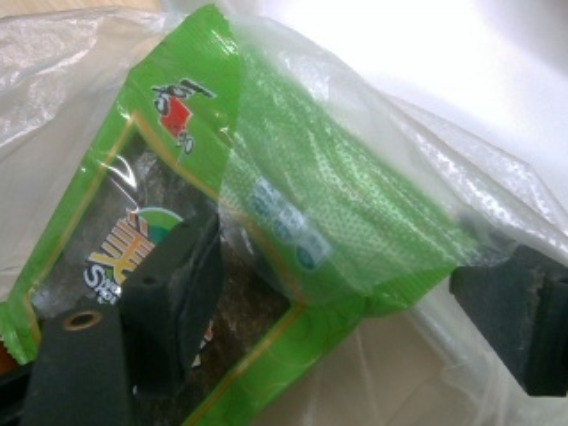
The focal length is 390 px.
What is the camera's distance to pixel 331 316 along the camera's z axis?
85 mm

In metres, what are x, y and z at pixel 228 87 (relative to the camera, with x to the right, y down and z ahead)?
(-0.014, -0.032, 0.098)

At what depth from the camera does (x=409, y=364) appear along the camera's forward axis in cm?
11.7

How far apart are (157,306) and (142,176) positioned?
0.181 ft

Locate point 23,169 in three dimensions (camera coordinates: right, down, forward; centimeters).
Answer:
(-13.0, -2.2, 19.9)

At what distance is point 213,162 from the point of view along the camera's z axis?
3.80 inches

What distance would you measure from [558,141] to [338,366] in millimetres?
110

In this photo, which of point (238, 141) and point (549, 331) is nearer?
point (549, 331)

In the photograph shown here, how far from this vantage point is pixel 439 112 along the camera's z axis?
0.474 ft

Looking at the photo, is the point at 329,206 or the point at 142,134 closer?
the point at 329,206

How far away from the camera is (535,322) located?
6.7cm

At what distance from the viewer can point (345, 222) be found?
0.273 feet

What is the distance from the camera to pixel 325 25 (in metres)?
0.167

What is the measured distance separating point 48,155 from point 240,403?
17.0 centimetres

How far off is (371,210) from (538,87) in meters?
0.102

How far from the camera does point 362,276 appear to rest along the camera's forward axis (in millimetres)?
81

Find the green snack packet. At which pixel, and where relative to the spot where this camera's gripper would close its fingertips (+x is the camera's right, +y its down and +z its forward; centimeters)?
(185, 187), offset (-4.0, -1.3, -1.0)

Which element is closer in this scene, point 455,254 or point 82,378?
point 82,378
